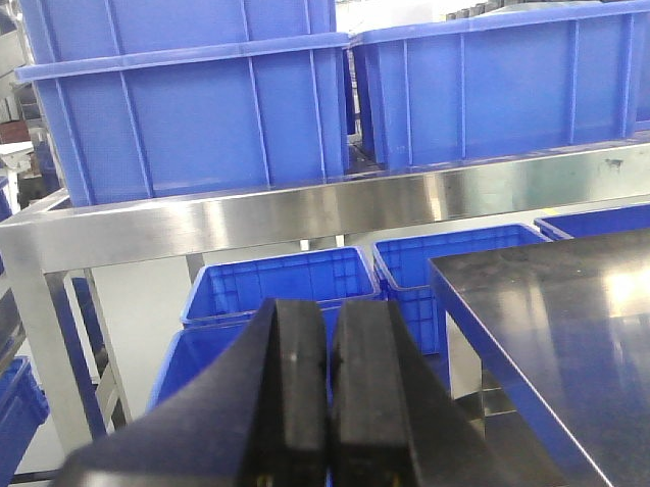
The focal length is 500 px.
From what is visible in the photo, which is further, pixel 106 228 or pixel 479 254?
pixel 479 254

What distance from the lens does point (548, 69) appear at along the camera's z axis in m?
0.590

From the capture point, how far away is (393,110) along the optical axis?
583mm

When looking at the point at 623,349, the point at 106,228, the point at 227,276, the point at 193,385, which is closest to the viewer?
the point at 193,385

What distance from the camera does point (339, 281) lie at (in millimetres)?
1540

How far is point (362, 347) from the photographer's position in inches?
3.89

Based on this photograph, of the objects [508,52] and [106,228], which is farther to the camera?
[508,52]

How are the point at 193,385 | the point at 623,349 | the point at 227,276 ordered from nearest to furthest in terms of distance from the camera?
the point at 193,385, the point at 623,349, the point at 227,276

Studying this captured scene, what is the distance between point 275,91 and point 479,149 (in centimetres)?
25.5

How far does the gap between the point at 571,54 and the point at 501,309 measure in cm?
33.0

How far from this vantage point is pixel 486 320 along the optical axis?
17.69 inches

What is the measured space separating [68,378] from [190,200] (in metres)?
0.250

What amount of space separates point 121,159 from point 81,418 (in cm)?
30.3

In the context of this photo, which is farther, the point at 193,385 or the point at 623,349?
the point at 623,349

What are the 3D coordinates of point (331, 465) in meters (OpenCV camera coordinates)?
(0.001, 0.036, 0.084)

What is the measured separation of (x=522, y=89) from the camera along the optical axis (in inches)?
23.42

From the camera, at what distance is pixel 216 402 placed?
7.6 centimetres

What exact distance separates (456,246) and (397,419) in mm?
1513

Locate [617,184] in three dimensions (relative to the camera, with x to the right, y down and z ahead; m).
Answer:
(0.323, -0.066, 0.566)

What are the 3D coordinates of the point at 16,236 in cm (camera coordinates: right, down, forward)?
(-32.2, -0.8, 52.3)

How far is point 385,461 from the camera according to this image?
0.246ft

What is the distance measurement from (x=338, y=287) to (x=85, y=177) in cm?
104.5

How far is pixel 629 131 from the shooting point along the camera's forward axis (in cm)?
62.7
